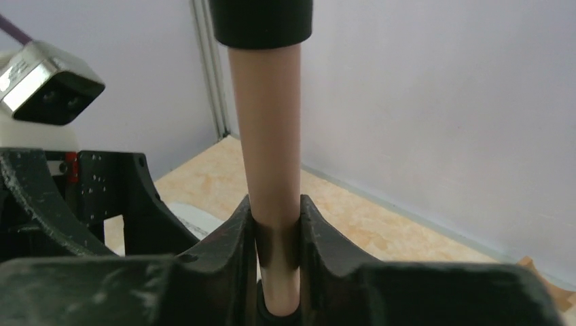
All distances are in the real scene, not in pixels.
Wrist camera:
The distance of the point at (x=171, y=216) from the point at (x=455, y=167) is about four hundred fifty-one millimetres.
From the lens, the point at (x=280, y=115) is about eighty-five millimetres away.
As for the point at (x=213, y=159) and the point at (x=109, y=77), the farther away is the point at (x=213, y=159).
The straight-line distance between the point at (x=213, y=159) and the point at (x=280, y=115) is six hundred forty-two millimetres.
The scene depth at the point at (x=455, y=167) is four hundred eighty-five millimetres.
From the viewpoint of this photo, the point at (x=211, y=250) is eighty-four millimetres away.
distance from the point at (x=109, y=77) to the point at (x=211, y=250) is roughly five hundred ninety millimetres
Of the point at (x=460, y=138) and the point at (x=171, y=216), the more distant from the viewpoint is the point at (x=460, y=138).
